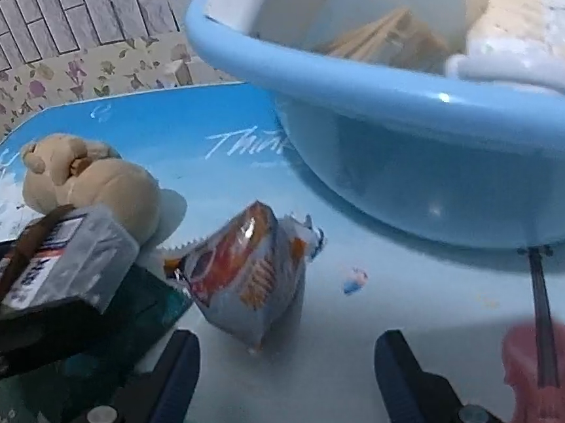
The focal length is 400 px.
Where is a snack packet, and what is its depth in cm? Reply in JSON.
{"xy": [243, 274], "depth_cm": 13.5}
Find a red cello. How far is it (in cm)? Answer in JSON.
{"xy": [541, 351], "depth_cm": 12.0}
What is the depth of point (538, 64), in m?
0.075
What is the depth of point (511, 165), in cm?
9.3
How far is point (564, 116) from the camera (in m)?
0.060
